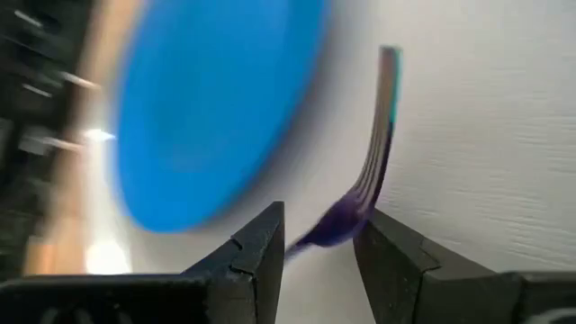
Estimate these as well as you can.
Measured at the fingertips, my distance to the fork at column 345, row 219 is 0.9 centimeters.
